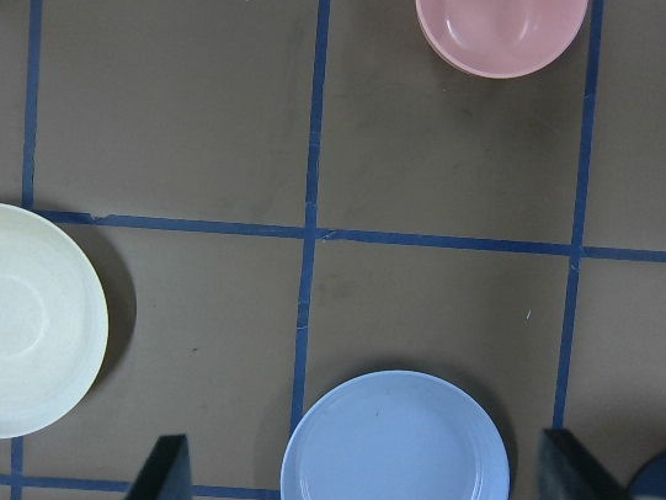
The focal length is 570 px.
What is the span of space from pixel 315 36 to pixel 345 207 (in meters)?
0.150

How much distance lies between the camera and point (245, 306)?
1.672 ft

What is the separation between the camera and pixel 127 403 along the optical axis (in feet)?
1.677

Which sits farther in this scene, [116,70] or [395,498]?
[395,498]

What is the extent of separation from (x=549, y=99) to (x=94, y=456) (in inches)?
20.35

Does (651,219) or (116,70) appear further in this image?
(651,219)

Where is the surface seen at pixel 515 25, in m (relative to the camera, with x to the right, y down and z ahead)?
(0.157, -0.194, 0.495)

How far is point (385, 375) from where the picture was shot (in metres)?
0.506

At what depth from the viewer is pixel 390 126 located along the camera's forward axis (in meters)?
0.503

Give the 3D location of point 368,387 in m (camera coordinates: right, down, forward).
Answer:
(0.032, 0.122, 0.512)

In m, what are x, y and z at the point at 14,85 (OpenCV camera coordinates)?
(-0.275, -0.142, 0.482)

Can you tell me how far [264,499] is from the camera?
526mm

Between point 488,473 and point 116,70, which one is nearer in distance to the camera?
point 116,70

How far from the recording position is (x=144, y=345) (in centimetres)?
50.8

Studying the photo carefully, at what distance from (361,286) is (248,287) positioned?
0.331 feet

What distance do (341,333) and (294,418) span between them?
3.48 inches

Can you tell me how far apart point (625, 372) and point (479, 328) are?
0.143 metres

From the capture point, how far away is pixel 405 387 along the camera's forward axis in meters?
0.514

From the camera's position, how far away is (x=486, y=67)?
1.568 feet

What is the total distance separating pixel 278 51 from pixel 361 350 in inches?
10.78

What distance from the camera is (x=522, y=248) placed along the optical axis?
51.9cm
